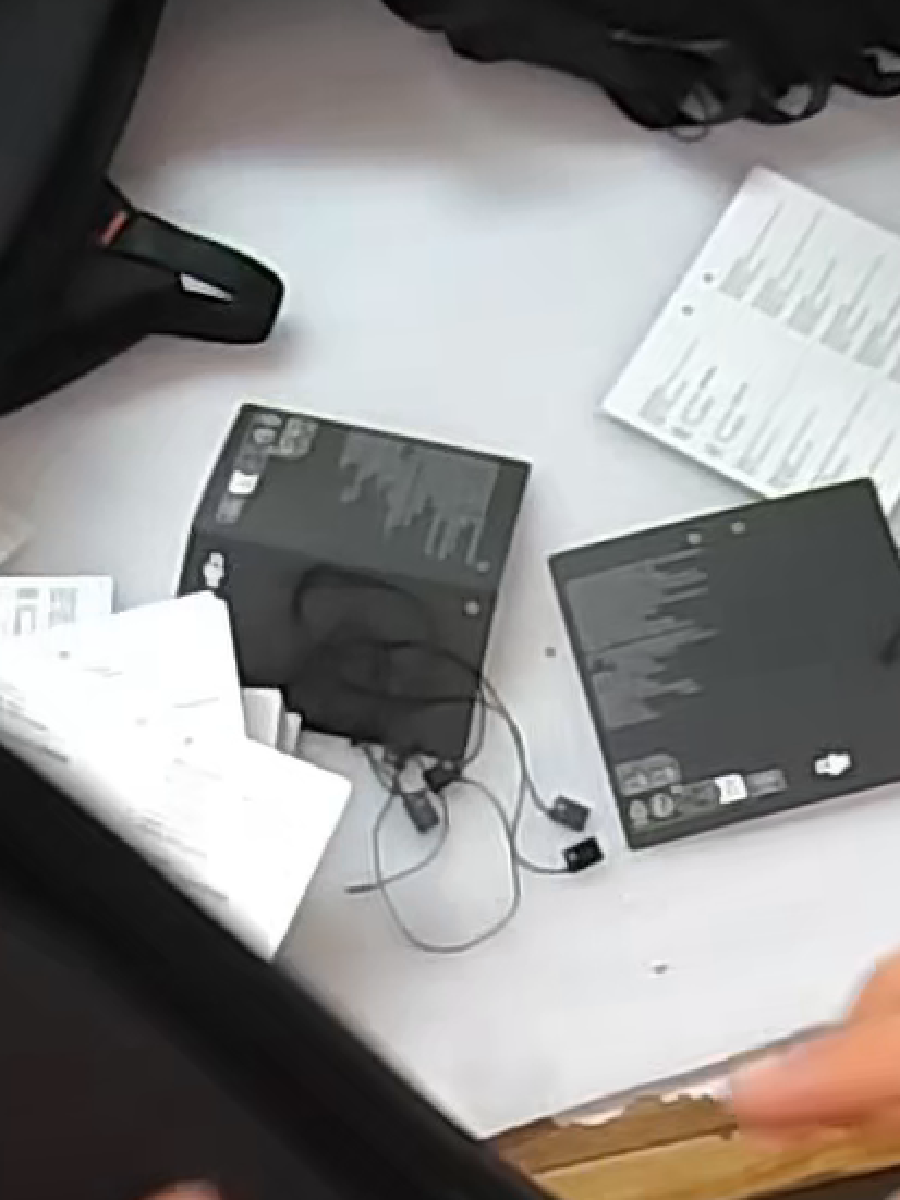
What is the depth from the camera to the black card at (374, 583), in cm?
41.6
